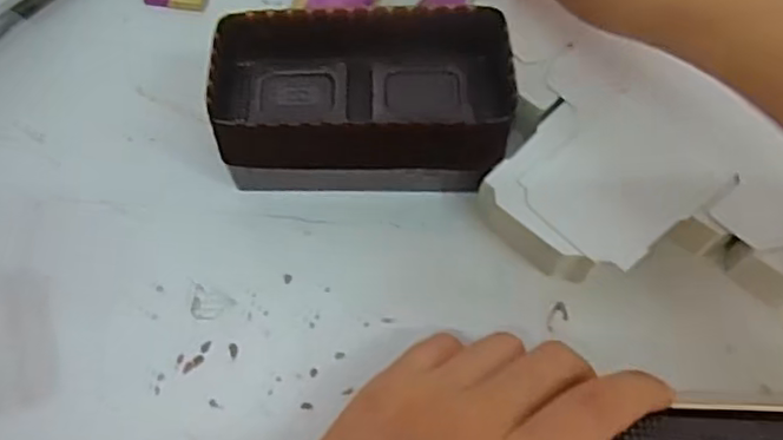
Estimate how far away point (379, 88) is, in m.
0.273
